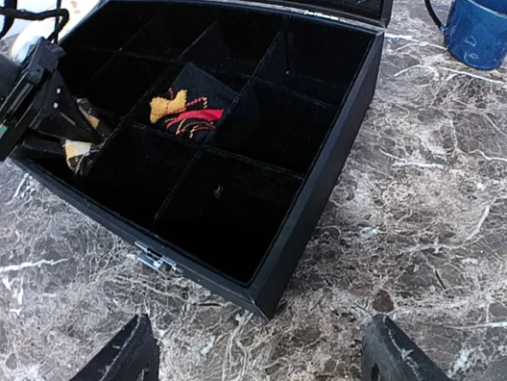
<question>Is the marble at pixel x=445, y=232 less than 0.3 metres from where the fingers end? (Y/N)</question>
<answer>Y</answer>
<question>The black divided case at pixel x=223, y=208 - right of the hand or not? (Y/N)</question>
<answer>N</answer>
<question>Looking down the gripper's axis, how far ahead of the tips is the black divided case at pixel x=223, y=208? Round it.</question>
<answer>about 7 inches</answer>
